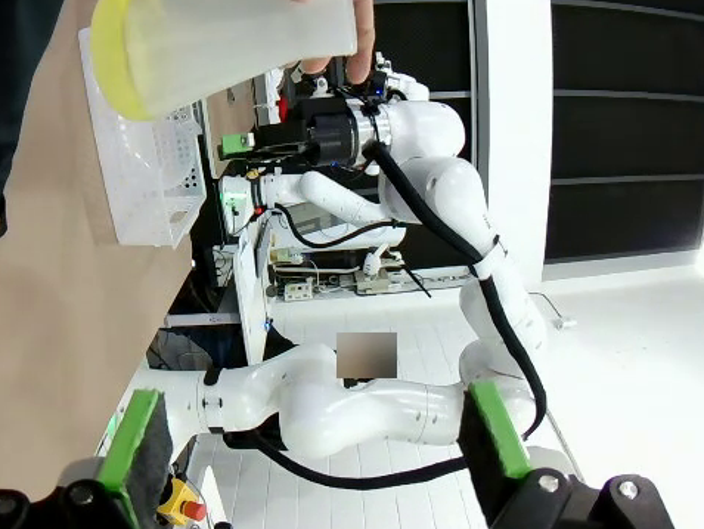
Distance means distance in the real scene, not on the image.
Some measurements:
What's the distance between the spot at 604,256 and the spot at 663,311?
About 906 mm, straight-line.
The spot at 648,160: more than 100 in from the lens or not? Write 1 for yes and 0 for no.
1
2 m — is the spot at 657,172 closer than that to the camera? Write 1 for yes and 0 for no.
0
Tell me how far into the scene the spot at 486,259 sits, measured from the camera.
Looks like 667 mm.
